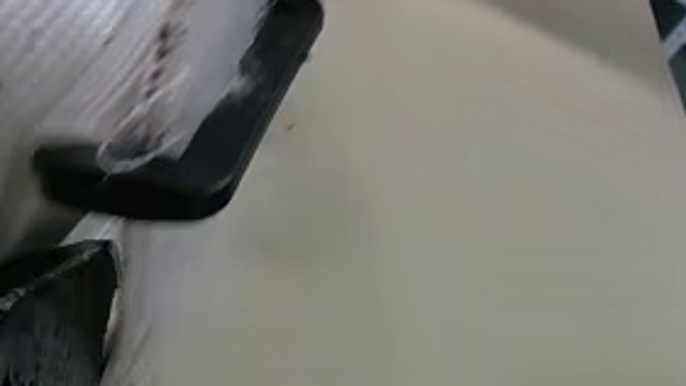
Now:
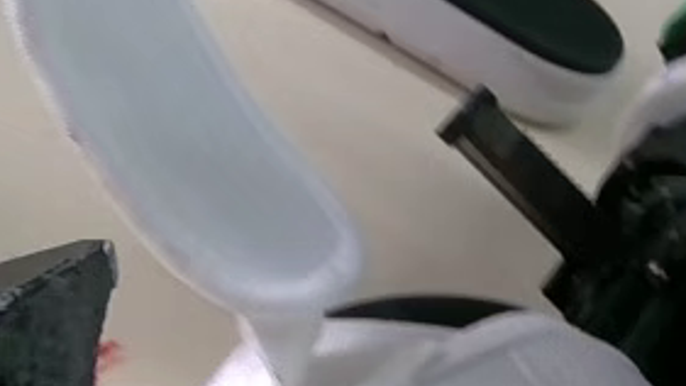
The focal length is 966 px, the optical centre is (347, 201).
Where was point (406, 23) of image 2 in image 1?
out of view
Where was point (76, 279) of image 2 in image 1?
on the gripper
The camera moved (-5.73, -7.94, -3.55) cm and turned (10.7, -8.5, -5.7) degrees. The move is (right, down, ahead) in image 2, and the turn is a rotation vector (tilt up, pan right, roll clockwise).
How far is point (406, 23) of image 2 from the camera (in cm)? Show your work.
Match in image 1: out of view, so can't triangulate
Depth ≈ 32.5 cm
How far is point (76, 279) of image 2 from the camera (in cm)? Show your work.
Match in image 1: it moves with the camera, so can't triangulate
Depth ≈ 9.1 cm
